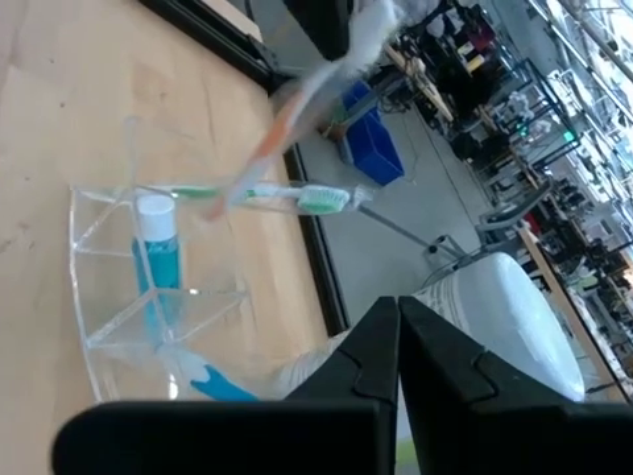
The camera is separated from point (536,147) by 14.1 ft.
The camera is separated from point (426,41) by 12.4 ft.
The camera is separated from the teal toothpaste tube @ (157,253) by 0.9 ft.
